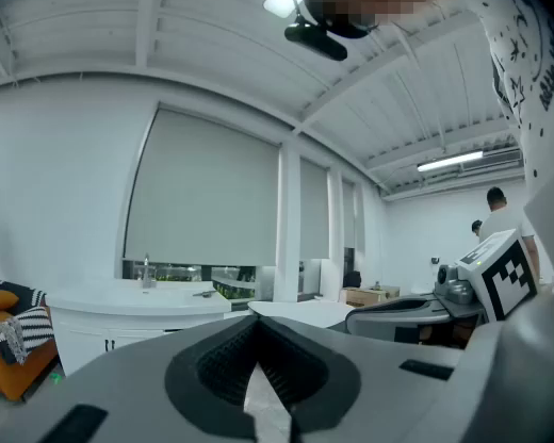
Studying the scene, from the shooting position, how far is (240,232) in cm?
161.1

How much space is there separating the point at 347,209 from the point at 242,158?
2.183 metres

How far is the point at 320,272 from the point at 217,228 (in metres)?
1.842

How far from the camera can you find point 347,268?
287.8 centimetres

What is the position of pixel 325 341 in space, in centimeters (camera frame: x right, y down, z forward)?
(2.4, 5.4, 6.2)

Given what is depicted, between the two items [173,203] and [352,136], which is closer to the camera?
[173,203]

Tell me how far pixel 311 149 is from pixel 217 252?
1.892 meters

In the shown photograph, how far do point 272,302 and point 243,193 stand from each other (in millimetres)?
1173

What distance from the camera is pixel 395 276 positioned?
10.629 feet

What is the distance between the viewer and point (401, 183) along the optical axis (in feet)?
11.525

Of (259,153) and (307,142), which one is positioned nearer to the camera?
(259,153)

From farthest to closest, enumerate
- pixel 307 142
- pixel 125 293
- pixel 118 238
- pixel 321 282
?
pixel 321 282 → pixel 307 142 → pixel 118 238 → pixel 125 293

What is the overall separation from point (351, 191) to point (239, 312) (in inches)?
117.07

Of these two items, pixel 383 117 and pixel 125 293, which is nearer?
pixel 125 293

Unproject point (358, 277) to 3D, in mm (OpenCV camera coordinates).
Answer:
(1257, 824, 2276)

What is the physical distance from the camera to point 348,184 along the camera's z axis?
3.164 meters

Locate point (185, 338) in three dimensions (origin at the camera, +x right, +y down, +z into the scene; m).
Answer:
(-0.041, 0.054, 0.056)

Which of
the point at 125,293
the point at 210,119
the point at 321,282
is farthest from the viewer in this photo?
the point at 321,282

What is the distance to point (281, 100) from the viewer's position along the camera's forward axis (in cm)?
177.5

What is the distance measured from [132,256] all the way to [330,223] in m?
2.568

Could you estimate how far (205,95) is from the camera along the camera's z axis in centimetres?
139.4

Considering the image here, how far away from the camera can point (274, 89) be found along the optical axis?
1.621 meters

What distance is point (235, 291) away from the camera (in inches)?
76.20
